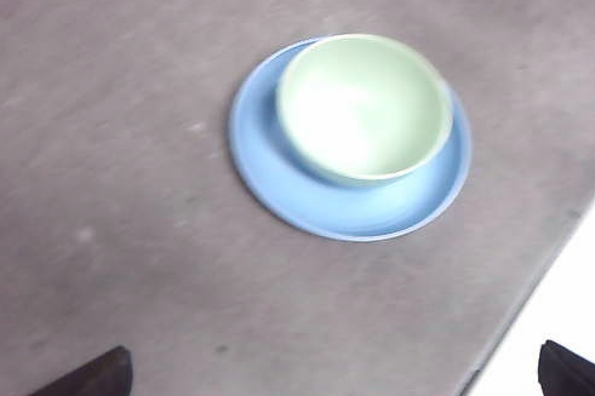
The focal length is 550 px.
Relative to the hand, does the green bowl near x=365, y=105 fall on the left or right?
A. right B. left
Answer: A.
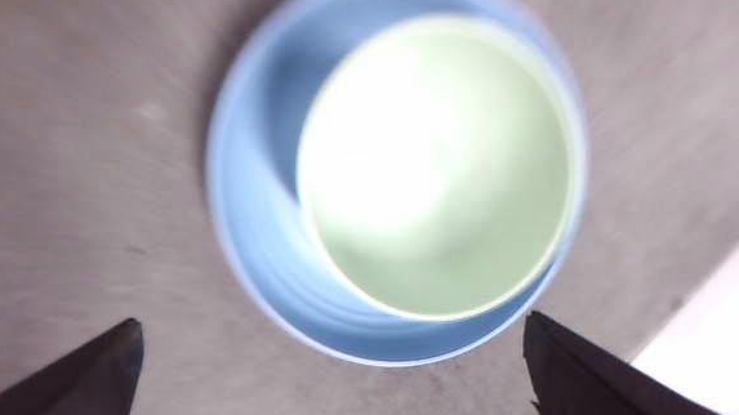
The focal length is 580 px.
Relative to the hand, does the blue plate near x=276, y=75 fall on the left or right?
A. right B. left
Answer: B.
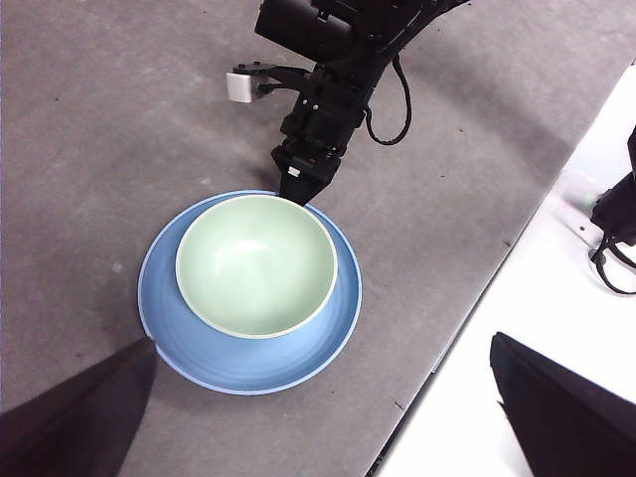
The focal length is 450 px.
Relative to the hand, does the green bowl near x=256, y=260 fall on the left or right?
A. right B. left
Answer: B.
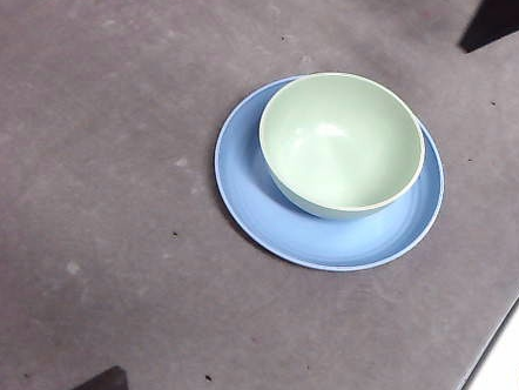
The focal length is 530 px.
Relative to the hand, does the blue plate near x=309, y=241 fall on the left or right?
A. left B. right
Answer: A.
